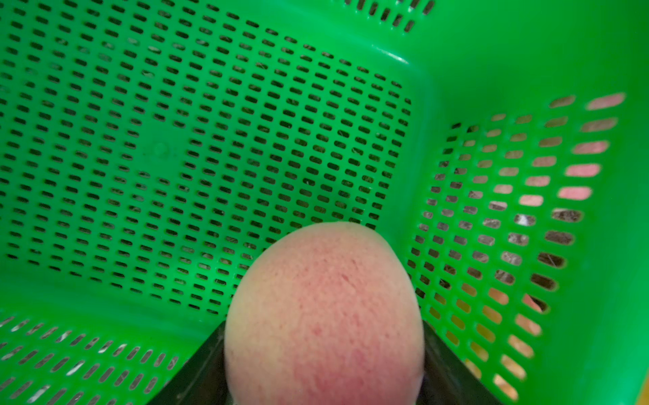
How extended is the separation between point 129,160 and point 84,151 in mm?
25

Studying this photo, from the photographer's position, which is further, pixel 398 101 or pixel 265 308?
pixel 398 101

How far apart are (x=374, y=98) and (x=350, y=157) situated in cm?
3.8

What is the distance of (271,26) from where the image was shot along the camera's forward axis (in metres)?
0.13

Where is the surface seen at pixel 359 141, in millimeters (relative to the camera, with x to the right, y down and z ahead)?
(24, -37, 147)

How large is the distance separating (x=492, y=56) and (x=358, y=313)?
0.415ft

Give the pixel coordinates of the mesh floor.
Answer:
[211, 139]

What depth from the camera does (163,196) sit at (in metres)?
0.14

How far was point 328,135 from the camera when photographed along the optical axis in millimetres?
140

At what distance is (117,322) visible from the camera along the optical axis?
13.3 cm

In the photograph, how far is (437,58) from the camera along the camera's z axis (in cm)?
13.0

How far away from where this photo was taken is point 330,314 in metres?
0.07

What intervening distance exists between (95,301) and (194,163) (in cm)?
9.8

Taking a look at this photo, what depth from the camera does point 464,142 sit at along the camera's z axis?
0.406 ft

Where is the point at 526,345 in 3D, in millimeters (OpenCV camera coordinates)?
(70, 46, 78)

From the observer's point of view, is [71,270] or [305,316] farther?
[71,270]

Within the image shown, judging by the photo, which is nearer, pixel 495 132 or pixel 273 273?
pixel 273 273

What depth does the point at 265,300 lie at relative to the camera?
69 mm
